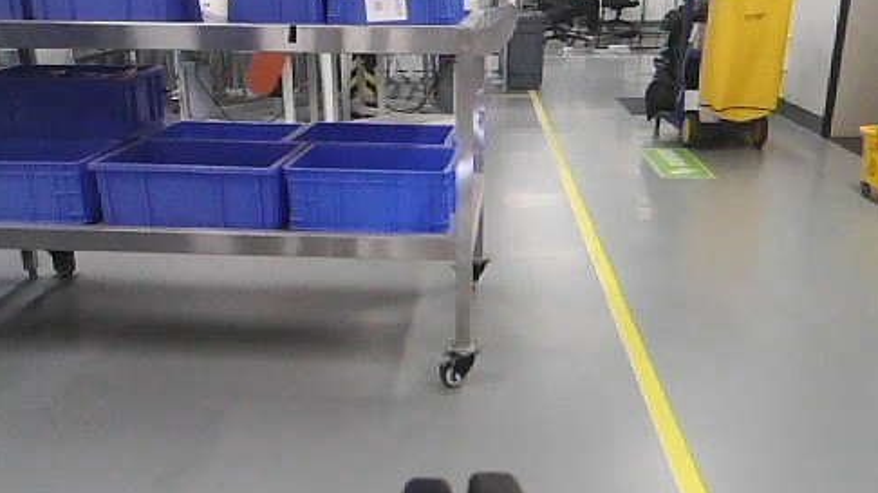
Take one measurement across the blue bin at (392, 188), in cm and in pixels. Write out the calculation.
Physical span ≈ 39.0 cm
Opposite edges: (289, 188), (456, 188)
Span in pixels = 456 − 289 = 167 px
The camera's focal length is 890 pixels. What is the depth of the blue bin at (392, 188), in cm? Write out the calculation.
Depth = focal length × physical span ÷ span in pixels = 890 × 39.0 ÷ 167 = 207.8 cm
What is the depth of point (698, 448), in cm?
203.0
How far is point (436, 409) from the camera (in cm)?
216.4
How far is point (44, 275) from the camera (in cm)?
289.2
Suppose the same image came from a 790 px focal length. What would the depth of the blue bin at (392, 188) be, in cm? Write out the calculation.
Depth = focal length × physical span ÷ span in pixels = 790 × 39.0 ÷ 167 = 184.5 cm
